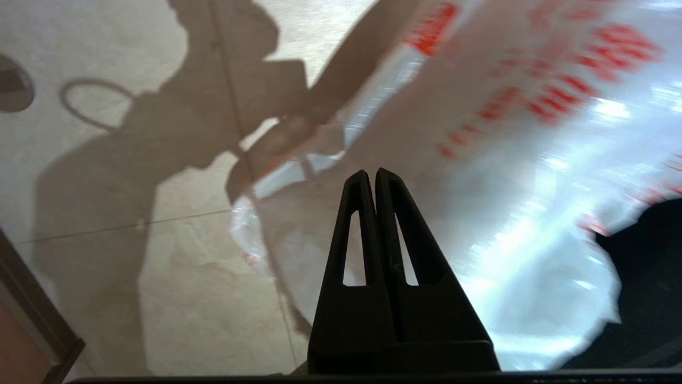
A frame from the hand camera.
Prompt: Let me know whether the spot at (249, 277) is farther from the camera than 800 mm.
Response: no

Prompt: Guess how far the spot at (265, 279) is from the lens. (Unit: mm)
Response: Close to 506 mm.

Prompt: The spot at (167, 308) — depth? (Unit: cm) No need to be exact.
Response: Around 50 cm.

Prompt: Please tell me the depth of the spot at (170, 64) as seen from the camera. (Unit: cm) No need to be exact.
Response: Somewhere near 37 cm.

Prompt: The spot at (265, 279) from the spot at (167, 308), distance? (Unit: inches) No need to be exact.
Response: Roughly 6 in.

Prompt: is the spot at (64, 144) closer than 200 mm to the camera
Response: no

